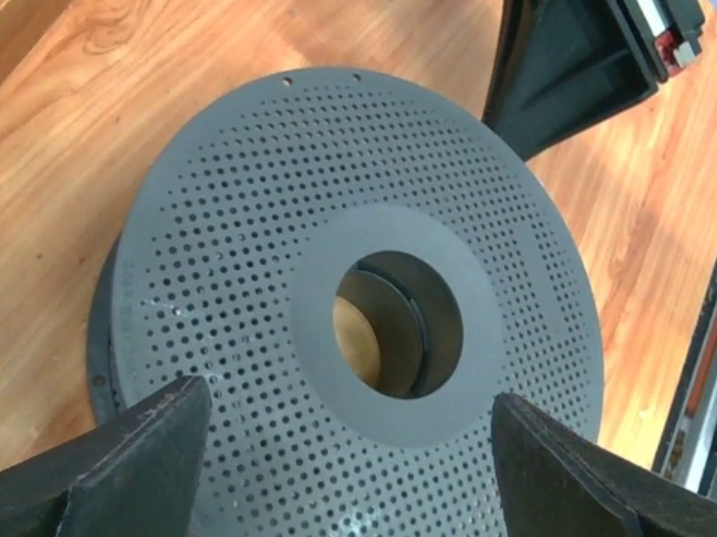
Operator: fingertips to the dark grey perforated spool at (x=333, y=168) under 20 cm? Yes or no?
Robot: yes
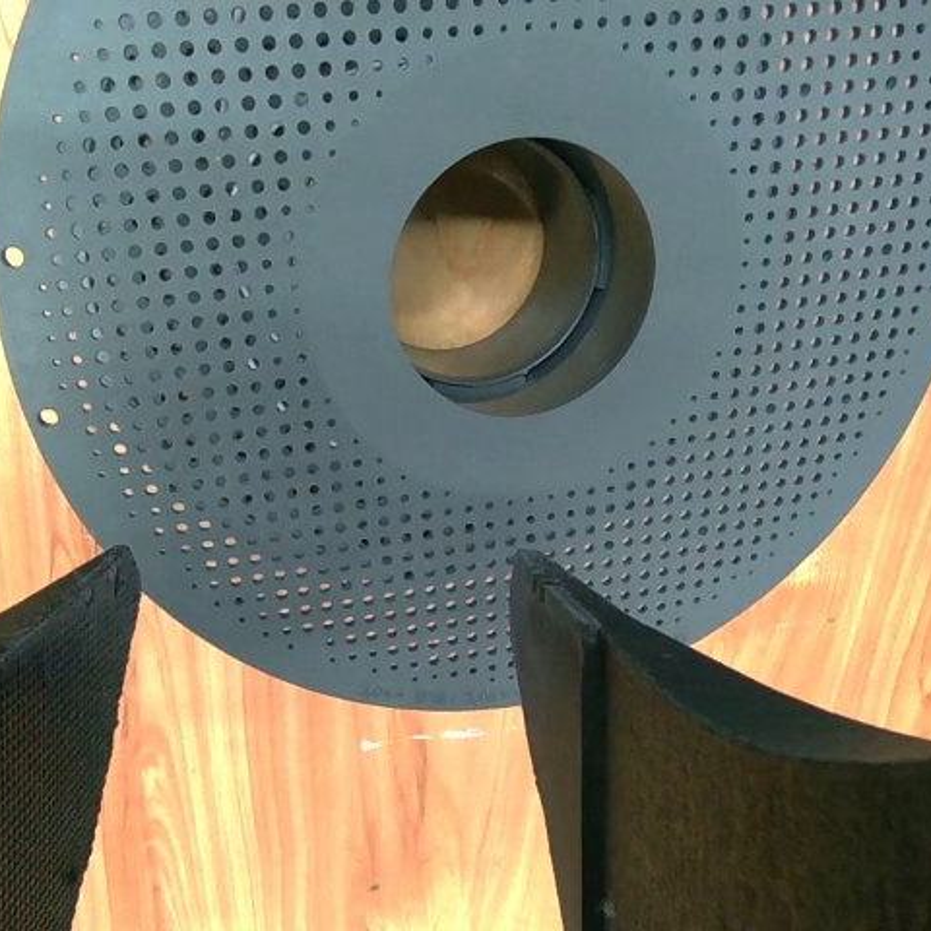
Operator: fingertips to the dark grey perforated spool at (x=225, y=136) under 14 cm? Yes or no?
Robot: yes
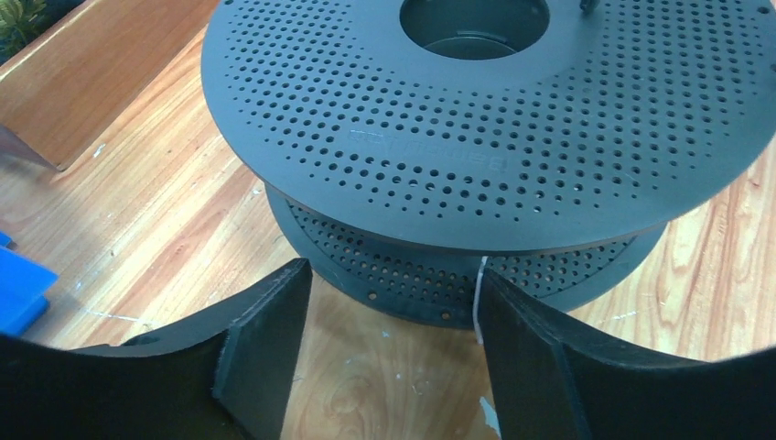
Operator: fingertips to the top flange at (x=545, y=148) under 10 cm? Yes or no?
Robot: yes
